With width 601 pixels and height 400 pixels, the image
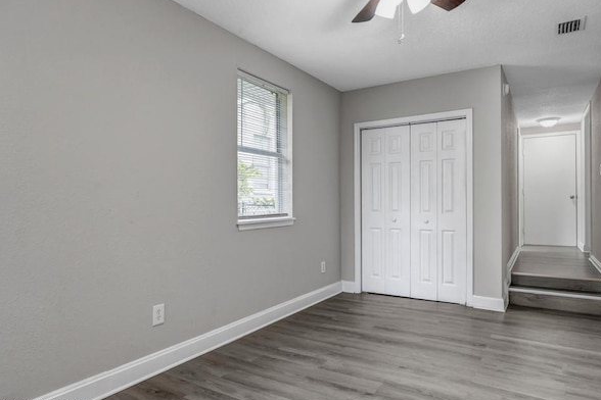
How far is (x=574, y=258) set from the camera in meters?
5.69

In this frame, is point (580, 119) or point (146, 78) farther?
point (580, 119)

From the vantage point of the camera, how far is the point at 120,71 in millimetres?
2311

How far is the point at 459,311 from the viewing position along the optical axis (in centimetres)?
389

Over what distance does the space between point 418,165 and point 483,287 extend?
1.45 metres

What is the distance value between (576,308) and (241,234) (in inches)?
133

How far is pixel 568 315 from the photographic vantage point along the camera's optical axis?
12.4ft

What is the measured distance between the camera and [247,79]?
3373 millimetres

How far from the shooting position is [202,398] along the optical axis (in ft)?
7.10

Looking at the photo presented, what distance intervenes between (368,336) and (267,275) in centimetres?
102

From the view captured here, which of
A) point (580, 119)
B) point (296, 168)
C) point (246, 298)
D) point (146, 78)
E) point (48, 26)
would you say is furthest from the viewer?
point (580, 119)

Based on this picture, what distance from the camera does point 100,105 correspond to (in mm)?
2201

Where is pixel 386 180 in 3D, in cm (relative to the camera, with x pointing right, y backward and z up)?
(102, -460, 23)

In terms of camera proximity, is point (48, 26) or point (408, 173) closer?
point (48, 26)

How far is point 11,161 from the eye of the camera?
5.93 ft

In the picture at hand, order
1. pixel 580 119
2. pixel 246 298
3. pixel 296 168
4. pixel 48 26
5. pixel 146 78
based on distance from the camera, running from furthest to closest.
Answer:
pixel 580 119 → pixel 296 168 → pixel 246 298 → pixel 146 78 → pixel 48 26

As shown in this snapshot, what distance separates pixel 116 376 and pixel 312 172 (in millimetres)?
2691

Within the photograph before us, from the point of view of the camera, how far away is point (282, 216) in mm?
3783

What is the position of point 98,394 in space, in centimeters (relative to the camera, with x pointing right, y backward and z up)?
(-112, -213, -108)

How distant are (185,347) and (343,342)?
121 centimetres

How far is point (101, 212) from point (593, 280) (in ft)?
15.4

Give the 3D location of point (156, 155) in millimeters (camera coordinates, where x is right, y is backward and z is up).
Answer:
(-935, -2524, 289)

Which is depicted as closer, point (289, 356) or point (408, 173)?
point (289, 356)
